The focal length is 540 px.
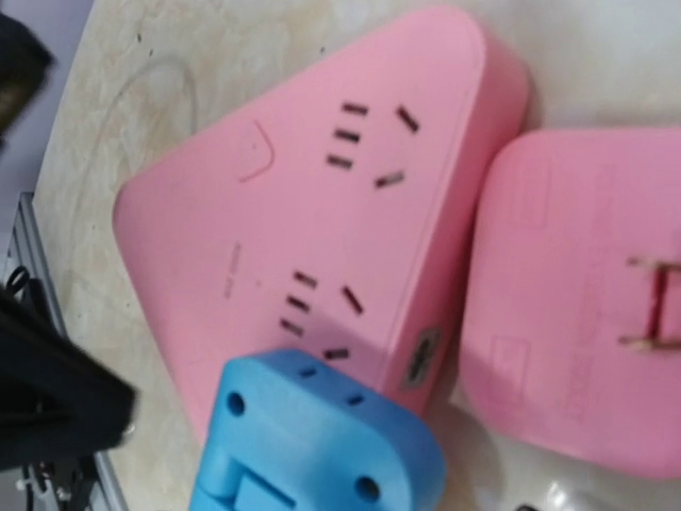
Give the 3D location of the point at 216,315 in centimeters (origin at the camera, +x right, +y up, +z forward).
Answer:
(-3.2, -1.6, 14.6)

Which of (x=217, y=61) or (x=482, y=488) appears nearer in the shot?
(x=482, y=488)

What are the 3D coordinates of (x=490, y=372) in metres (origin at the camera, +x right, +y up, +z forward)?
(0.033, -0.025, 0.111)

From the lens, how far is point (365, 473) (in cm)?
9.8

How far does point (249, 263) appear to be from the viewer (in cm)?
13.9

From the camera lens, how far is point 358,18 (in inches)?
6.75

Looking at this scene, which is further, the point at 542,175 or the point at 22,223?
the point at 22,223

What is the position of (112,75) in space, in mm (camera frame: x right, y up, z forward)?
(-148, 120, 335)

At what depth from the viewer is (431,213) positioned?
0.11 m

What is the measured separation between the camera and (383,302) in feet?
0.38

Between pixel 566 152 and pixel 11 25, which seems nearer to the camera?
pixel 566 152

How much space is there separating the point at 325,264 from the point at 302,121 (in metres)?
0.04

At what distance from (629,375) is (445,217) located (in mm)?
47

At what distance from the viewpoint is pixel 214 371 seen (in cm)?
14.6

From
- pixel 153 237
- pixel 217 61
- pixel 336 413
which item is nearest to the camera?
pixel 336 413

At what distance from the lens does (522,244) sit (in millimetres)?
108

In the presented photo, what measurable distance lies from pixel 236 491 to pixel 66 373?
60 mm

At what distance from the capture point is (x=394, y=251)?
115mm

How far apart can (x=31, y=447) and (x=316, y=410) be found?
0.298ft

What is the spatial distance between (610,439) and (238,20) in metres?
0.21

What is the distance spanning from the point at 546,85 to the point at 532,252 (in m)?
0.04

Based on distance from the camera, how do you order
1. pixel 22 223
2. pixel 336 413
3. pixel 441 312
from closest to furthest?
pixel 336 413 → pixel 441 312 → pixel 22 223

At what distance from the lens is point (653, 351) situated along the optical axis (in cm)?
8.7
